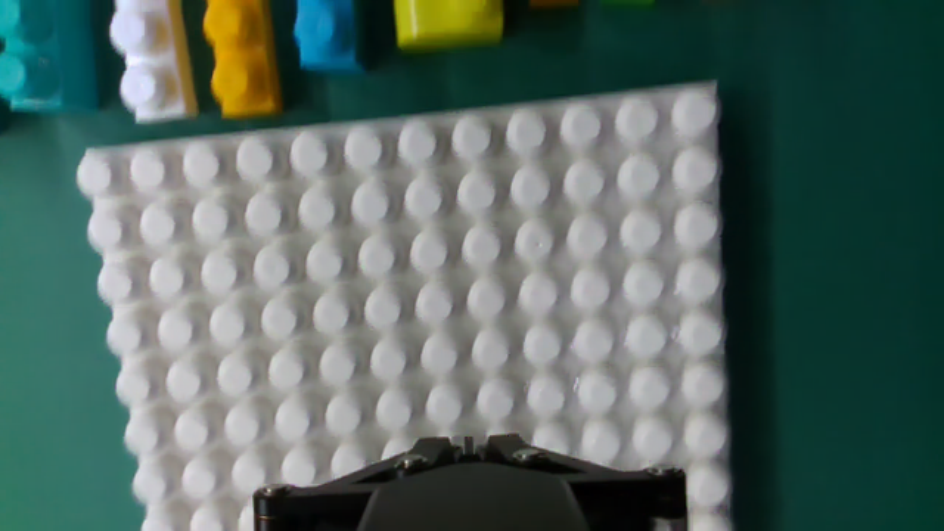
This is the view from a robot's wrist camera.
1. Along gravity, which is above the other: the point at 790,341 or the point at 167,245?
point at 167,245
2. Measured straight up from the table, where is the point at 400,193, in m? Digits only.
0.034
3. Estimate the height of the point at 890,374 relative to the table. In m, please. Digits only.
0.000
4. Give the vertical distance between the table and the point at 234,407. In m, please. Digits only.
0.031
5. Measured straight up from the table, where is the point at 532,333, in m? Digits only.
0.032
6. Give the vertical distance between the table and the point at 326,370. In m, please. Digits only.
0.035
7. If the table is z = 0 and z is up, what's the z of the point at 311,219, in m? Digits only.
0.038
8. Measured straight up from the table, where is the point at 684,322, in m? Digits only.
0.032
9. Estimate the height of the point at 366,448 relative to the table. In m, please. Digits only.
0.031
